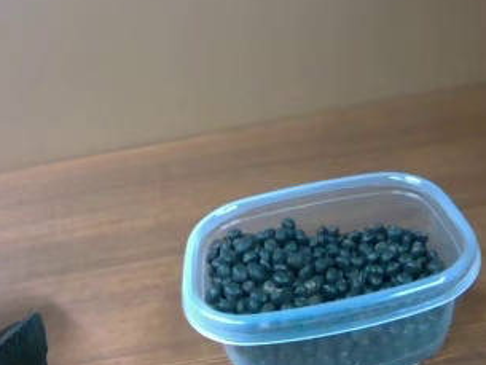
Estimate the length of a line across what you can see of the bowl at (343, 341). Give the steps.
Physical size ~ 15.2 cm
Edges: (184, 312), (479, 253)
Apparent size = sqrt((479 - 184)**2 + (312 - 253)**2) = 301 px
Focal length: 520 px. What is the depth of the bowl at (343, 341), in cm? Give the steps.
Depth = focal length * physical size / apparent size = 520 * 15.2 / 301 = 26.3 cm
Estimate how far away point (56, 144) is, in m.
0.613
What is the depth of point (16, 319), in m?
0.380
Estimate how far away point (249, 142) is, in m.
0.587
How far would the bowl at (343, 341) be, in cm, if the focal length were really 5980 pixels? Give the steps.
Depth = focal length * physical size / apparent size = 5980 * 15.2 / 301 = 302.0 cm
